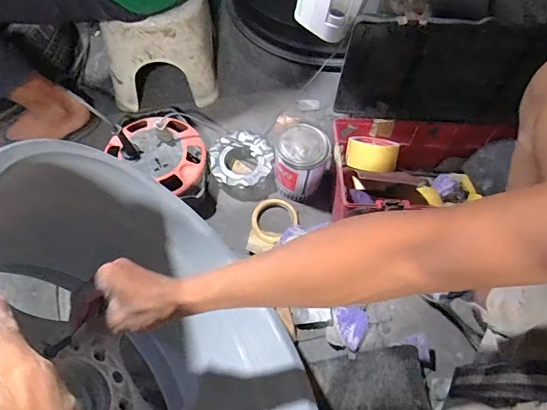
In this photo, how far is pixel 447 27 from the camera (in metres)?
0.610

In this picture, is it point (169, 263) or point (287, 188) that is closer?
point (169, 263)

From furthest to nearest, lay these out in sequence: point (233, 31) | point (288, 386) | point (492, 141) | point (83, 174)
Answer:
point (233, 31) → point (492, 141) → point (288, 386) → point (83, 174)

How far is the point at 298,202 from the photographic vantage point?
0.849m

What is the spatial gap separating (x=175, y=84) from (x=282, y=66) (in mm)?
272

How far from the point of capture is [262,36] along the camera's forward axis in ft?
3.335

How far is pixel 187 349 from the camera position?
0.643 meters

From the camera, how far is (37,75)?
2.524ft

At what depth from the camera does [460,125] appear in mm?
765

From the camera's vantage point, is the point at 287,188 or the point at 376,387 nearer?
the point at 376,387

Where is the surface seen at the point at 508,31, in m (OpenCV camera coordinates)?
(0.360, -0.267, 0.621)

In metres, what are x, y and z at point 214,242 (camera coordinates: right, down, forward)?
(-0.095, 0.059, 0.650)

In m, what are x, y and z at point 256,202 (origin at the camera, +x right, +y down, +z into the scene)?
(-0.036, -0.005, 0.849)

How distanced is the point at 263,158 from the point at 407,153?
295 millimetres

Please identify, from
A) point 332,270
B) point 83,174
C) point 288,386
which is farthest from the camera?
point 288,386

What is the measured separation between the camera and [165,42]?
0.798 metres

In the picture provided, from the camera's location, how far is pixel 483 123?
763 mm

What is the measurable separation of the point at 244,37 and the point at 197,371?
0.804 meters

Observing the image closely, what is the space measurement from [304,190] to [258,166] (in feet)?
0.364

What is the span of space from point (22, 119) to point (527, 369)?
0.942 metres

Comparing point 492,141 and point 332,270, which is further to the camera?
point 492,141

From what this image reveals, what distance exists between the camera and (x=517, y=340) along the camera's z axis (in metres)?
0.470

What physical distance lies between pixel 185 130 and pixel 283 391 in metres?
0.517
